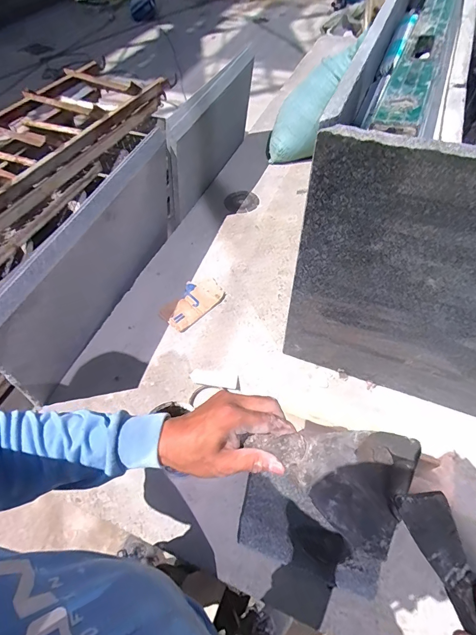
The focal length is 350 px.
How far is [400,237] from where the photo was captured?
0.437 meters

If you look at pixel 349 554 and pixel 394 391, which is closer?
pixel 349 554

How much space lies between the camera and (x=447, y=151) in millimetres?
345

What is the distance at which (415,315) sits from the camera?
1.749ft

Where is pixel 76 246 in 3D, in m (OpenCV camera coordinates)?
(-0.286, -0.127, 0.619)

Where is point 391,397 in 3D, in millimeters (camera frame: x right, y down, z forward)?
(317, 164, 719)

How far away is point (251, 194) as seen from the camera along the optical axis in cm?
114.1

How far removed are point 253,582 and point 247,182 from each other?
3.619 feet

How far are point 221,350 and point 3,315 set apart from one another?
1.376 feet

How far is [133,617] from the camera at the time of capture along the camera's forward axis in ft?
0.861

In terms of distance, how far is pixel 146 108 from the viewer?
6.791ft

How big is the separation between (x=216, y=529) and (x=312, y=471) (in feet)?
1.212

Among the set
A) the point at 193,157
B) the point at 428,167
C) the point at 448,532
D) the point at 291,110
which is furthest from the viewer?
the point at 291,110

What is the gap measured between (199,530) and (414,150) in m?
0.631

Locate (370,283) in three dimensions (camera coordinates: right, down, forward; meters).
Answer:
(0.196, -0.050, 0.516)

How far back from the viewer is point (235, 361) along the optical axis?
773 mm

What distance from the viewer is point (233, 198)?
3.754 ft

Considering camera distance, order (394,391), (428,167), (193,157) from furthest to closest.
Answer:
(193,157) > (394,391) > (428,167)

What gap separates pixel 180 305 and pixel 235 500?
17.45 inches

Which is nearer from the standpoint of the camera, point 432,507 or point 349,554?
point 432,507

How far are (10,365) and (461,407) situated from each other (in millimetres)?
840

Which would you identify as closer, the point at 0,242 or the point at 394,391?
the point at 394,391

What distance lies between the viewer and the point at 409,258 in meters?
0.458
